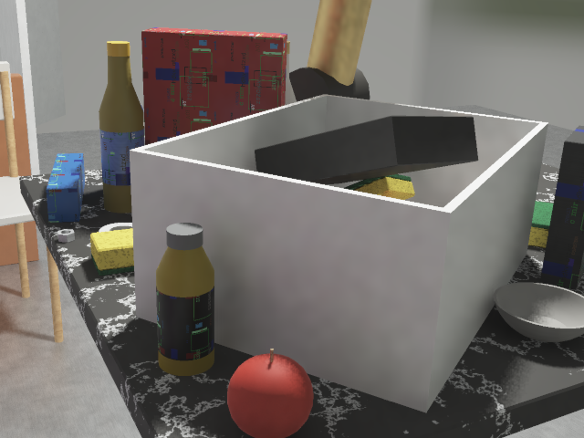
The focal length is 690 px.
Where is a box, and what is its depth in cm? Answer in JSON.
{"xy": [372, 150], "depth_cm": 64.6}
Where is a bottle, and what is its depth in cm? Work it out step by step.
Position in the image: (119, 129)
Edges: (117, 41), (126, 212)
Span in the image = √((126 - 117)² + (212 - 41)²) = 171 px
Actual span ≈ 23.3 cm
Distance from the camera = focal length × actual span / span in the image = 690 × 23.3 / 171 = 94.0 cm
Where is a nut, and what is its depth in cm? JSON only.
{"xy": [66, 235], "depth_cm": 86.0}
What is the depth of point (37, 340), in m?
2.260
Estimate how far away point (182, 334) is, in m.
0.578
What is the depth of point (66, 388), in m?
2.014
